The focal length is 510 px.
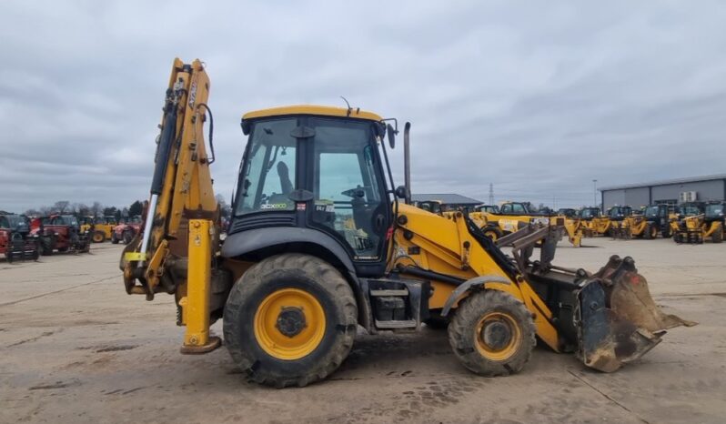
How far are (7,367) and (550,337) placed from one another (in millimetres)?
5960

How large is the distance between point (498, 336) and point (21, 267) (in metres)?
20.4

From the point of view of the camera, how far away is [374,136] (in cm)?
520

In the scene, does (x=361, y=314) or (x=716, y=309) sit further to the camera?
(x=716, y=309)

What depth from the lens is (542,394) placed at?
4.48 m

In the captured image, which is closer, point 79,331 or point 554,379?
point 554,379

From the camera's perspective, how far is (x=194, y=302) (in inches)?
182

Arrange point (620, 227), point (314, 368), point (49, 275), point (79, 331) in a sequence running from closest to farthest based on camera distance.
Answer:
1. point (314, 368)
2. point (79, 331)
3. point (49, 275)
4. point (620, 227)

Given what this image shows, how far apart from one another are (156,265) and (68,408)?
1385 millimetres

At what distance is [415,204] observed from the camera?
21.6 ft

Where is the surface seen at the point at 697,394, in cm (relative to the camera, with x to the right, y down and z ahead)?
(295, 161, 448)

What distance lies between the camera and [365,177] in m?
5.17

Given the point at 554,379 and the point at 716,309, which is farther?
the point at 716,309

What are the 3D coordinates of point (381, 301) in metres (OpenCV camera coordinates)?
(0.18, 0.88, 5.01)

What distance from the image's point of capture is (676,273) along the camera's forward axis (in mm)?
13141

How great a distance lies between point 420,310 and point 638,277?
221cm

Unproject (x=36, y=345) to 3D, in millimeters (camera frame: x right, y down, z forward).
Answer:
(-4234, 1730, 6590)

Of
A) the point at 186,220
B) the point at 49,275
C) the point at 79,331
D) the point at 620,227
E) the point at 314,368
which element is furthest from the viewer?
the point at 620,227

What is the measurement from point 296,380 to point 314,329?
1.57 feet

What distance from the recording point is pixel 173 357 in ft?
19.1

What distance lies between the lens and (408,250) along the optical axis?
17.7 feet

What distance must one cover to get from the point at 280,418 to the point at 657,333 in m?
3.72

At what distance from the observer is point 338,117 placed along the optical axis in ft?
16.8
